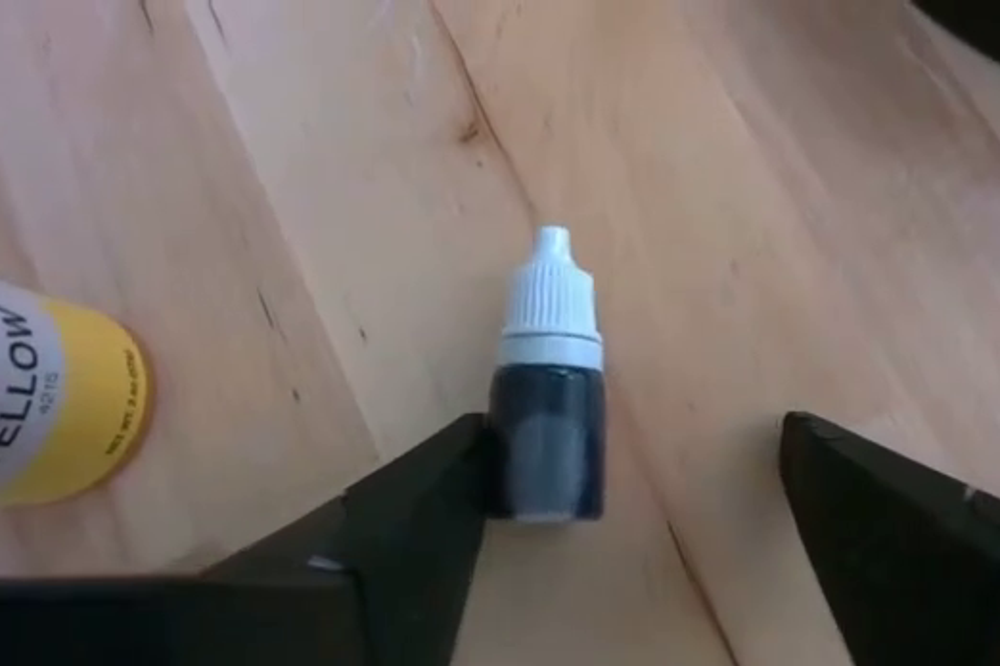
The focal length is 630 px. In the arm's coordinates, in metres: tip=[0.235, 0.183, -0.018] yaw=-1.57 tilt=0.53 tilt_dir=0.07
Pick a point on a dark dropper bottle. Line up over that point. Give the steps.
Dark dropper bottle: at (546, 400)
Going straight down, the gripper lands at: (651, 444)
Offset right in the picture ≈ -0.016 m
Offset up in the picture ≈ 0.006 m
Picture right, in the arm's axes = (cos(yaw), sin(yaw)) = (cos(-1.57), sin(-1.57)) = (0.001, -1.000)
Picture up, in the arm's axes = (-sin(yaw), cos(yaw)) = (1.000, 0.001)
Move = offset right × picture right + offset up × picture up = -0.016 × (0.001, -1.000) + 0.006 × (1.000, 0.001) = (0.006, 0.016) m
Goal = tip + move = (0.235, 0.183) + (0.006, 0.016) = (0.241, 0.199) m
Length of the move = √(0.006² + 0.016²) = 0.017 m
Lined up before moving (within 0.02 m)? 0.017 < 0.02, so yes
